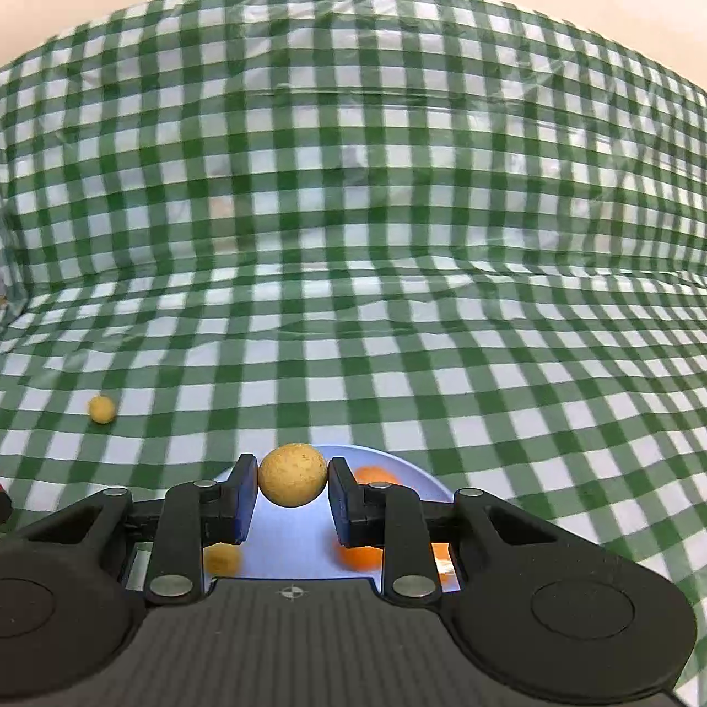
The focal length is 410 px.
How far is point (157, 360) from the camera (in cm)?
42.1
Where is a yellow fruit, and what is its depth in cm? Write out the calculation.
Pixel: (292, 476)
Edges: (292, 443), (292, 506)
Apparent span = 506 - 443 = 63 px
True span ~ 2.2 cm
Distance = focal length * true span / apparent span = 410 * 2.2 / 63 = 14.3 cm
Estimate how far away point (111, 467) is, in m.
0.325
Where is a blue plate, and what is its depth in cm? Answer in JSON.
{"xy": [292, 543], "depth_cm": 26.4}
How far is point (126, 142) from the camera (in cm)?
46.9
